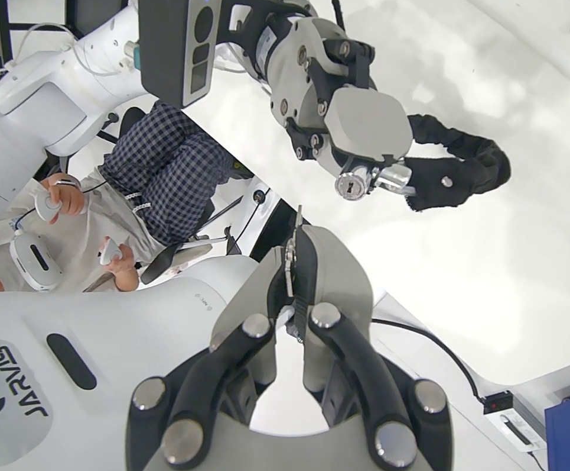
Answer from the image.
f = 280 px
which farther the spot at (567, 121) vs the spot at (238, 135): The spot at (238, 135).
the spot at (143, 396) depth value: 7 cm.
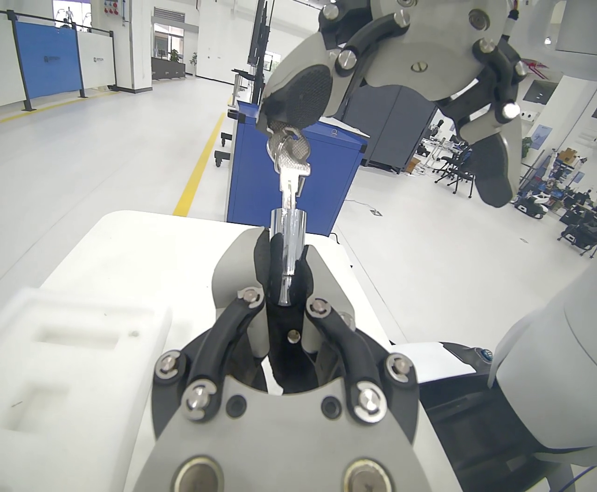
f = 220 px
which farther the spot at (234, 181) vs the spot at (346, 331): The spot at (234, 181).
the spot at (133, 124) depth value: 309 cm.
